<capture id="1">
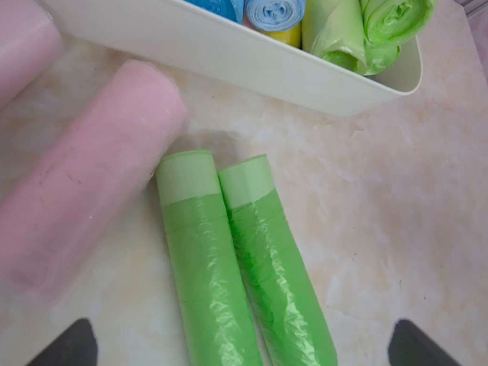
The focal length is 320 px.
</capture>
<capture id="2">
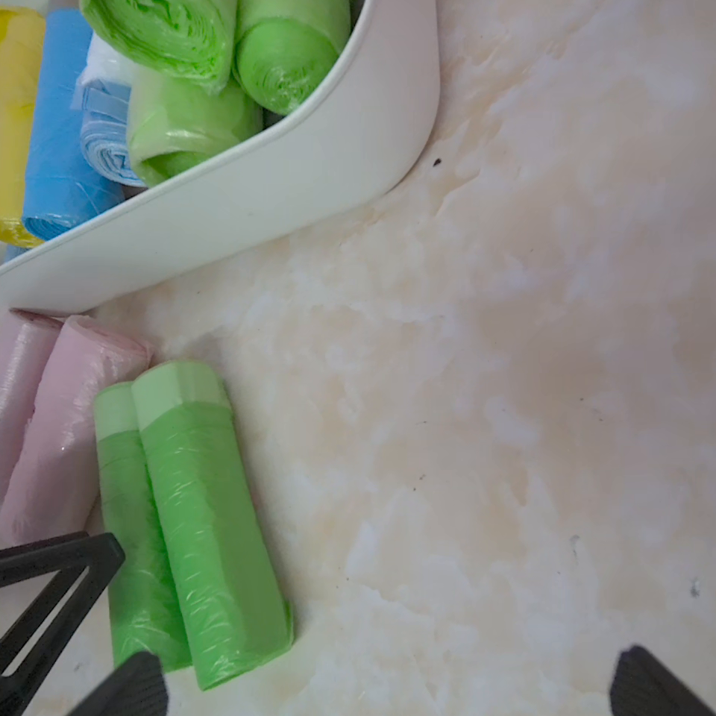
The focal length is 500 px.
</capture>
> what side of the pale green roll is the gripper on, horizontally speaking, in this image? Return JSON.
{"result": "right"}
